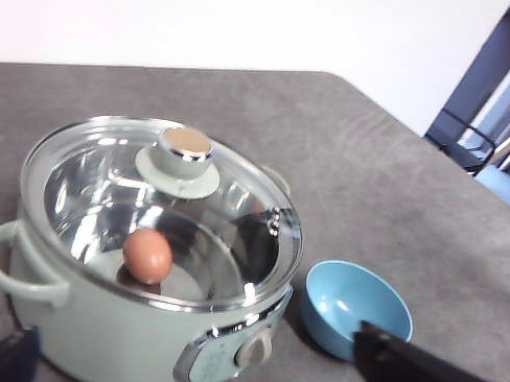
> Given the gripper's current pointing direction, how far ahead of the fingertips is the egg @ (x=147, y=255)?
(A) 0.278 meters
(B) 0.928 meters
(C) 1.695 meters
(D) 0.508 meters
(A)
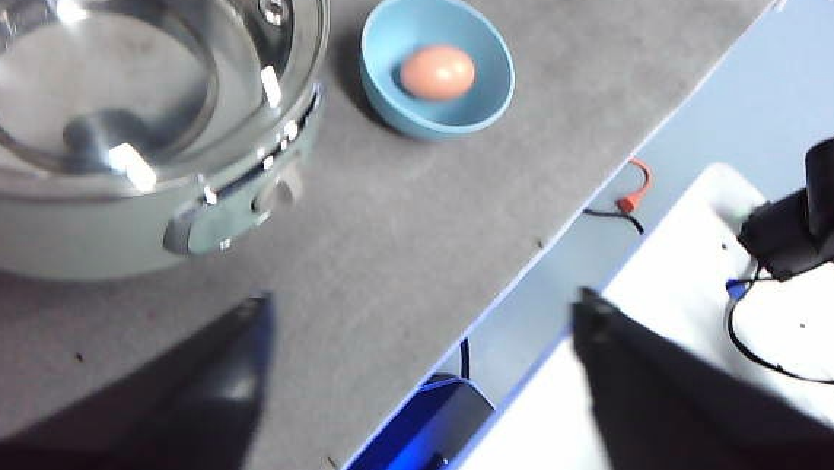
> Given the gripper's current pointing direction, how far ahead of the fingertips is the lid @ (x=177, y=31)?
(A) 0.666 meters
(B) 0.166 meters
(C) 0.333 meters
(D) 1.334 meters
(C)
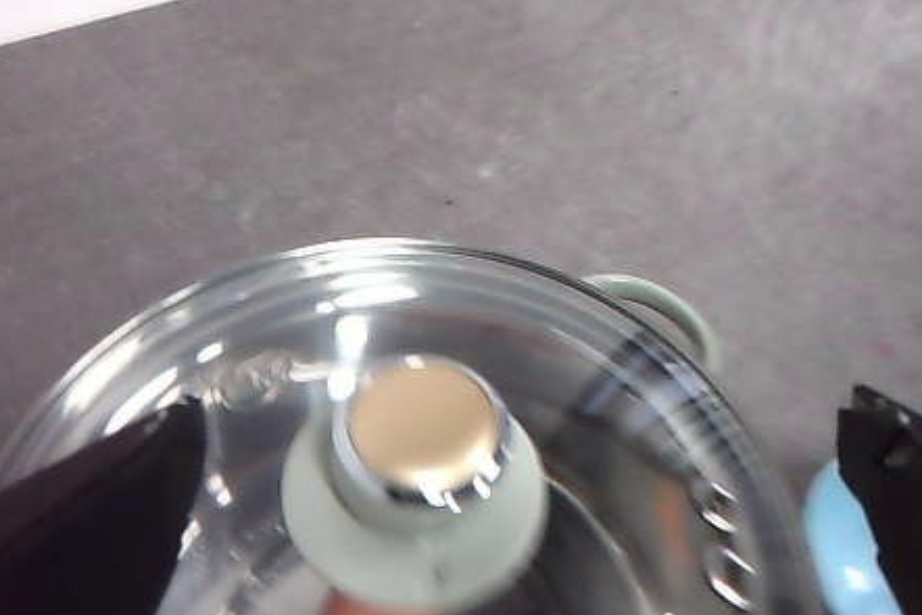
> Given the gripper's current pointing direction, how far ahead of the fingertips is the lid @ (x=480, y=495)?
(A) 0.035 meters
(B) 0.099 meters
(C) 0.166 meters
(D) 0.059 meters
(B)
